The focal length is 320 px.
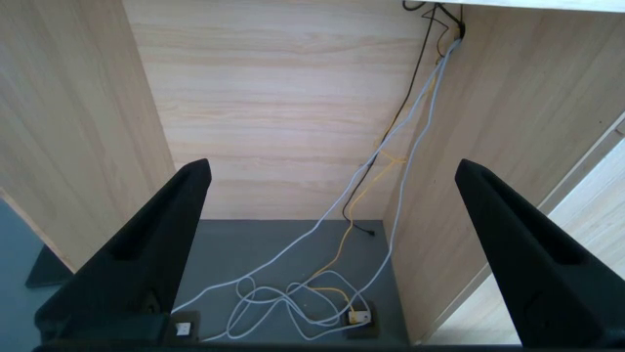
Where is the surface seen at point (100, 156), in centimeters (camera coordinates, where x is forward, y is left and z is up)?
(62.4, 40.6, 5.8)

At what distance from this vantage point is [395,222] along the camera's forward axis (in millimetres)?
1125

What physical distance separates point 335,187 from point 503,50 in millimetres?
643

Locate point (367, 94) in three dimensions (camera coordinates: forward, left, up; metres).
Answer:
(0.876, -0.145, 0.247)

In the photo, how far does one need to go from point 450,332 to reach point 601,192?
55.3 cm

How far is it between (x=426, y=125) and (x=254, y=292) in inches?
28.75

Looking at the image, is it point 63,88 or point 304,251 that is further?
point 304,251

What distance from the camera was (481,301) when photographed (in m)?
0.720

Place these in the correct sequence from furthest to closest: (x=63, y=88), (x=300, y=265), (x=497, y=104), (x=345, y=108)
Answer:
(x=300, y=265), (x=345, y=108), (x=497, y=104), (x=63, y=88)

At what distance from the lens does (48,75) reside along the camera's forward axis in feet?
1.607

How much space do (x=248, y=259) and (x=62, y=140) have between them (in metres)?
0.711

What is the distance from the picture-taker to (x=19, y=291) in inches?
39.38

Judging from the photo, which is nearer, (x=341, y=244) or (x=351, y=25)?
(x=351, y=25)

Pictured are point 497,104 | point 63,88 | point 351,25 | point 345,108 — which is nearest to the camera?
point 63,88

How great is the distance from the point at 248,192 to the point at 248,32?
536mm

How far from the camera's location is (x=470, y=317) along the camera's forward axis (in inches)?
30.80

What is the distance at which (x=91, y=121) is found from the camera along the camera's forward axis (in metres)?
0.593

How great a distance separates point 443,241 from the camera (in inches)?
31.76

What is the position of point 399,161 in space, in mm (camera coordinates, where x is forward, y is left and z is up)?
(1051, -277, 80)

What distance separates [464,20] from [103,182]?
0.832 m

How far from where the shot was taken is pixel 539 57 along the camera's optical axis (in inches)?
20.72

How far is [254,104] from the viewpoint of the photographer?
0.883 m

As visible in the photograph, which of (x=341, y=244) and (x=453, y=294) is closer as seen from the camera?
(x=453, y=294)
